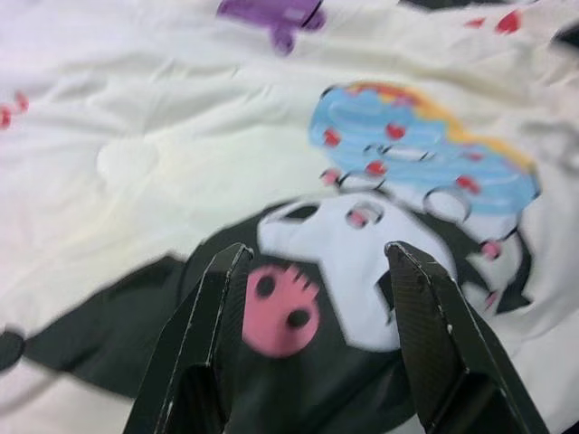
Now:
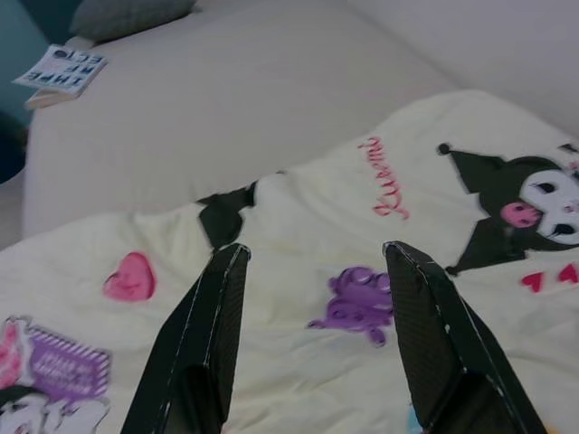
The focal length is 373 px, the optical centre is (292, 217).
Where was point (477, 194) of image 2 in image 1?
out of view
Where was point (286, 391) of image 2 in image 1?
[141, 73]
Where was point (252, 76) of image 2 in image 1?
out of view
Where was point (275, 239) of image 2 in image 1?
out of view
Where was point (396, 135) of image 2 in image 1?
out of view
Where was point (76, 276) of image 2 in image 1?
out of view
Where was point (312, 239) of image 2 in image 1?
out of view
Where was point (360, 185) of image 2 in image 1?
out of view
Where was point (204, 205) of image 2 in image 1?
out of view
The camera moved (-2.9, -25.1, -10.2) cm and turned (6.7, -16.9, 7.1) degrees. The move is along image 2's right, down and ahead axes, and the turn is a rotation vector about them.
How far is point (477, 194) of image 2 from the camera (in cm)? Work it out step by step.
In image 1: out of view, so can't triangulate
Estimated depth ≈ 51.4 cm
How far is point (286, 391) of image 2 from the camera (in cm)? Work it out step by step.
In image 1: (141, 73)
Lens distortion: small
Corrected for the turn = (141, 73) rotated by (-6.7, 16.9, -7.1) degrees = (249, 141)
Disparity in y = 141 - 391 = -250 px
Pixels from centre = 141 - 217 = -76 px
Depth = (focal length * move down - pixels from centre * move ahead) / disparity = (373 * (-25.1) - (-76) * (-10.2)) / (-250) = (-9362.3 - 775.2) / (-250) = -10137.5 / (-250) = 40.5 cm
